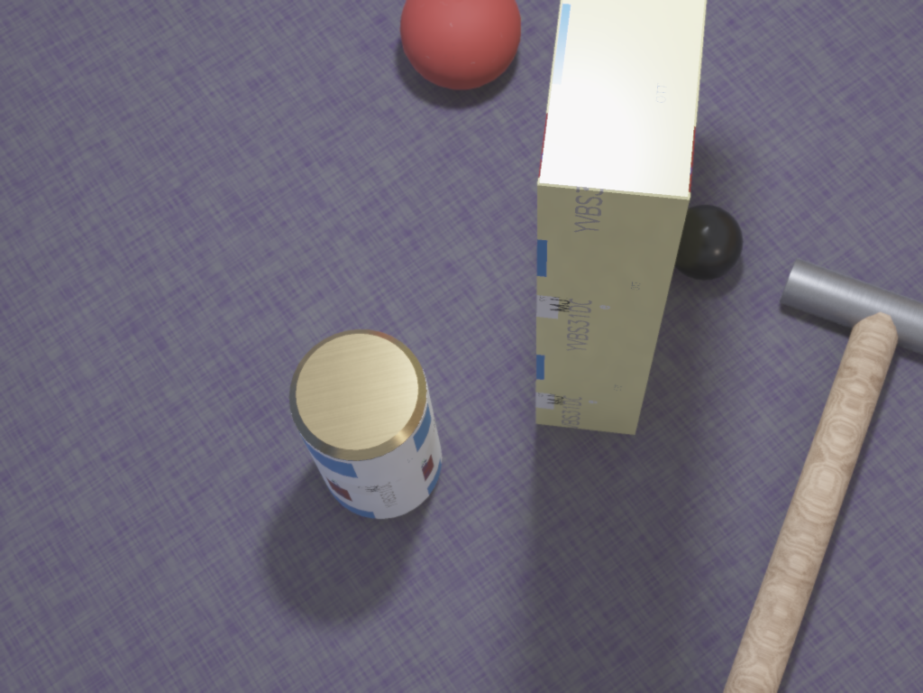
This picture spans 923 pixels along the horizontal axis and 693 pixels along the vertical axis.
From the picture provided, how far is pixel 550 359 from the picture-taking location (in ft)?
2.197

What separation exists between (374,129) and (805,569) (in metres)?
0.363

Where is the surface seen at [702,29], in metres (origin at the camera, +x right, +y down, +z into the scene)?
(0.091, -0.120, 0.522)

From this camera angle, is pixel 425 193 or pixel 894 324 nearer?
pixel 894 324

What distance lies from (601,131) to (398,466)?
8.96 inches

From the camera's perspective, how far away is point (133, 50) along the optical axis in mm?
870

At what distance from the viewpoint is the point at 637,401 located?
71.0 cm

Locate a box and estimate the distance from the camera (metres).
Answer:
[612,202], 0.507 metres

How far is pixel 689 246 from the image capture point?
76.2 cm

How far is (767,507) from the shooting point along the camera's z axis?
74.6 cm

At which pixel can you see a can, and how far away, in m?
(368,422), 0.645 m

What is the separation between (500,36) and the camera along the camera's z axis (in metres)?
0.799

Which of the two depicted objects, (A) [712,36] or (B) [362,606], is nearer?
(B) [362,606]

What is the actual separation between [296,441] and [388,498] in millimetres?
85

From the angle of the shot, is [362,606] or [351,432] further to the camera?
[362,606]

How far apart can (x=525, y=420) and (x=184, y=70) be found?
31.3 cm

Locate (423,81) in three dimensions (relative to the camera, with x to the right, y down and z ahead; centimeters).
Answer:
(-2.4, -16.4, 85.1)

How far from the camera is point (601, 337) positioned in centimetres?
63.3

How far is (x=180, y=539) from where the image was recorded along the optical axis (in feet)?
2.478
